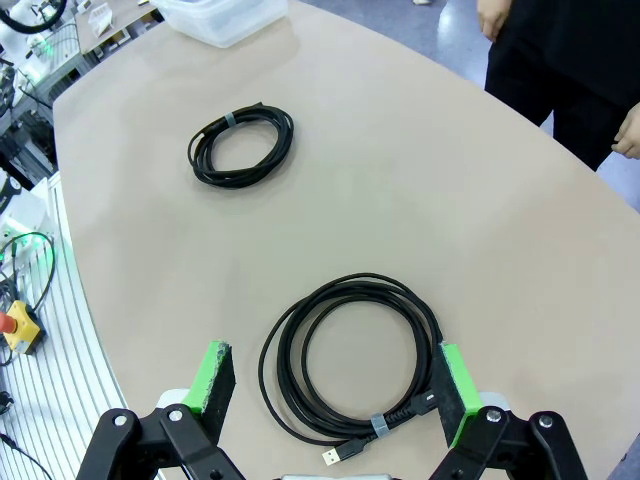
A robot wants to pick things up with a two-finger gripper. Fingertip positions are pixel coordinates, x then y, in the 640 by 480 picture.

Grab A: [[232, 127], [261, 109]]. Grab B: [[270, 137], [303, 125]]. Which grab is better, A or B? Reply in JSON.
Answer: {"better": "B", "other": "finger_hits_object"}

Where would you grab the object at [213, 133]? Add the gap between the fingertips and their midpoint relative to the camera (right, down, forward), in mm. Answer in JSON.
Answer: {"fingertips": [[189, 177], [219, 160]], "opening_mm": 46, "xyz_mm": [-154, -103, 451]}

